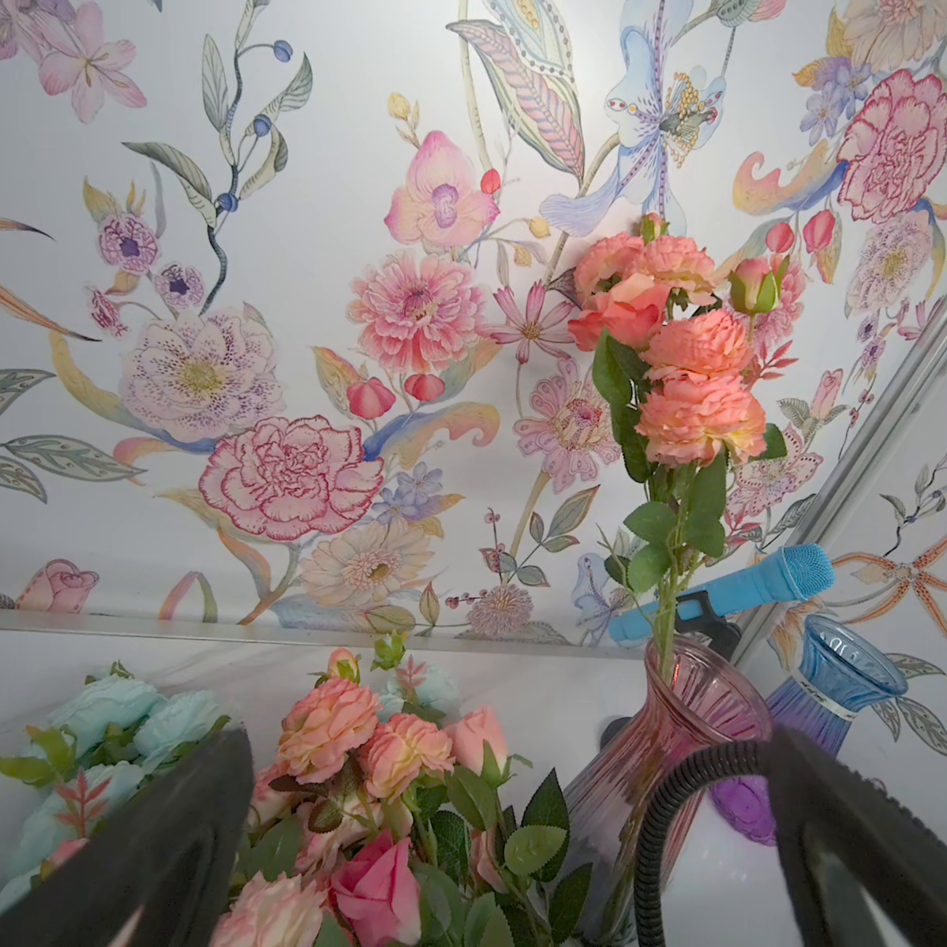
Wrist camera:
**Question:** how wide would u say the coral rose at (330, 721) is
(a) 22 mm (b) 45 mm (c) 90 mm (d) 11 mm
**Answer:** b

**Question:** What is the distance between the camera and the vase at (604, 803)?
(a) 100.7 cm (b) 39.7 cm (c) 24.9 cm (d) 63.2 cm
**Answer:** b

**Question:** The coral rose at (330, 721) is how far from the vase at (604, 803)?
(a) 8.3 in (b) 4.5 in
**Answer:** a

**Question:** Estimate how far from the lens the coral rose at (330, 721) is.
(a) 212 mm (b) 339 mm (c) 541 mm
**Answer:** b

